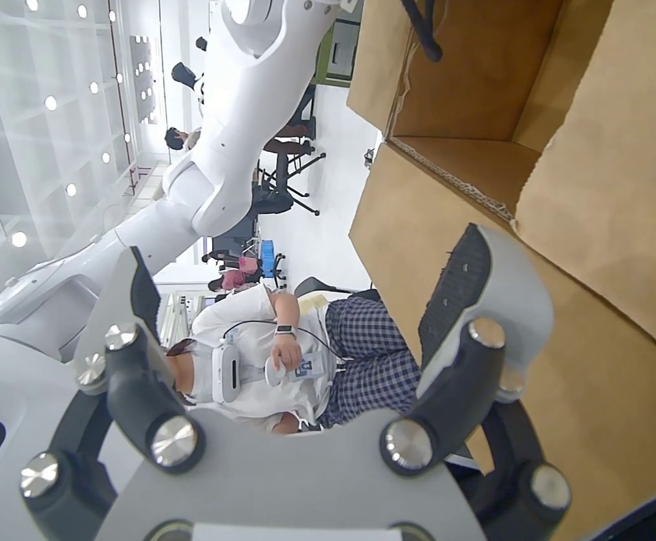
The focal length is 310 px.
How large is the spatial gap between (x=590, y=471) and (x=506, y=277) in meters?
0.125

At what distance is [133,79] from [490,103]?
6.474m

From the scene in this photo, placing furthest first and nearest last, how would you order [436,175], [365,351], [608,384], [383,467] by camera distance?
[365,351] → [436,175] → [608,384] → [383,467]

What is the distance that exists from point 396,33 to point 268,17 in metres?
0.129

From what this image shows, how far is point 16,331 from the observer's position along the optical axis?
0.330m

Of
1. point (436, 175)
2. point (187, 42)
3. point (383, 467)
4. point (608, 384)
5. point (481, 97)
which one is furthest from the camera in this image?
point (187, 42)

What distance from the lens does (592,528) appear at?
14.1cm

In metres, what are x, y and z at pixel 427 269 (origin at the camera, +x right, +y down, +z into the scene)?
(0.075, -0.001, 0.245)

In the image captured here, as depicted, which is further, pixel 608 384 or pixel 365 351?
pixel 365 351

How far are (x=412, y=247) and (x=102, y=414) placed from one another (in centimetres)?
23.2

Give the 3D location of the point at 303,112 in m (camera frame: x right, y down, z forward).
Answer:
(-0.269, -1.634, 3.000)

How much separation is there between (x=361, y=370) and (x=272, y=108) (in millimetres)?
809

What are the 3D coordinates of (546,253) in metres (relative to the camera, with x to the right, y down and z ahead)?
(0.108, -0.008, 0.157)

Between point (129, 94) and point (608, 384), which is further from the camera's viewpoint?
point (129, 94)

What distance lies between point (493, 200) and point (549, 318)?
0.148 metres

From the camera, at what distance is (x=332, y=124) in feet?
8.381

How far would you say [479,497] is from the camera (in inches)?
2.82

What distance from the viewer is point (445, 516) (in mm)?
56

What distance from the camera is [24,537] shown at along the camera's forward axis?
0.190m

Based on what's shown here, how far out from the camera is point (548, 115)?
29.3 centimetres

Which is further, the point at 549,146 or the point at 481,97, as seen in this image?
the point at 481,97

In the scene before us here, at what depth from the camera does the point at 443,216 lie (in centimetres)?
22.9

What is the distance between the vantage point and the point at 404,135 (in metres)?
0.305
